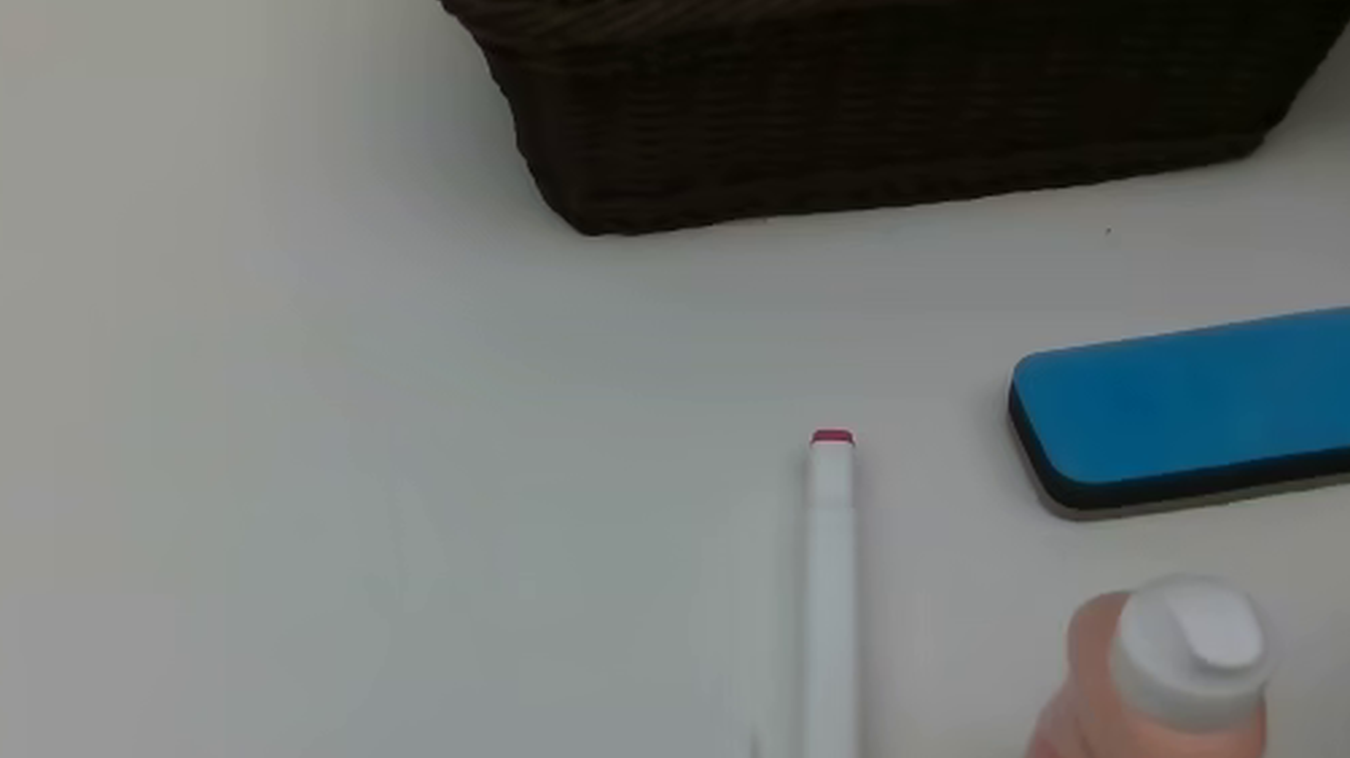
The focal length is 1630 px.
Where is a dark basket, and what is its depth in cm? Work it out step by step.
Pixel: (896, 41)
Opposite edges: (490, 71), (1316, 71)
Size in the image = 1316 - 490 = 826 px
True size: about 25.1 cm
Depth = focal length * true size / size in the image = 1630 * 25.1 / 826 = 49.5 cm
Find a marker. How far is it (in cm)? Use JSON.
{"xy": [829, 686], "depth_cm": 40.8}
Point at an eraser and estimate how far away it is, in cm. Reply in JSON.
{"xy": [1206, 407], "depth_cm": 45.6}
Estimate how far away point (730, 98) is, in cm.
47.3
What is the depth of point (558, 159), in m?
0.491
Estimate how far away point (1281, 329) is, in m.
0.472
